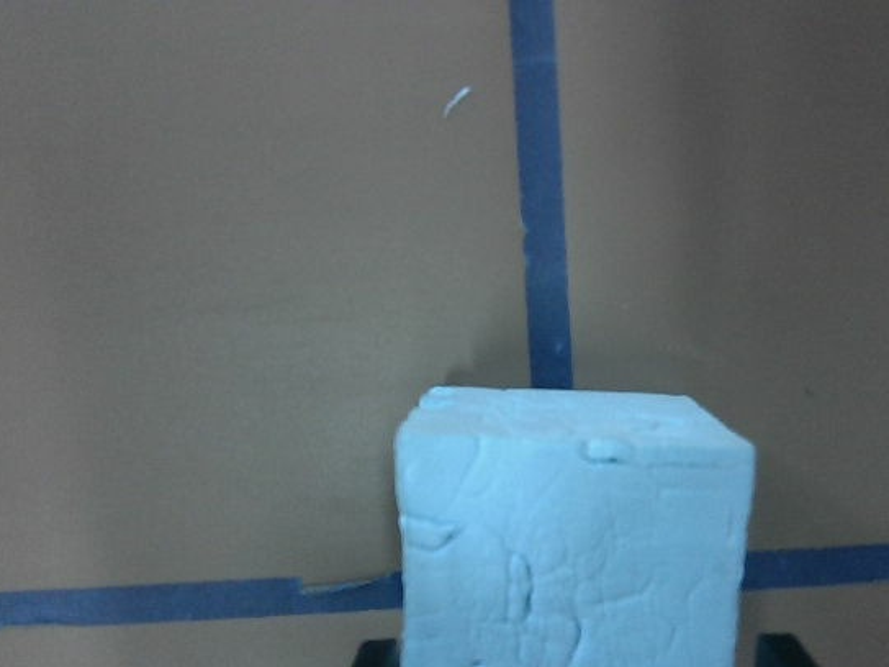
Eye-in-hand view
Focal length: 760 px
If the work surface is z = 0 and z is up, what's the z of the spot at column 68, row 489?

0 cm

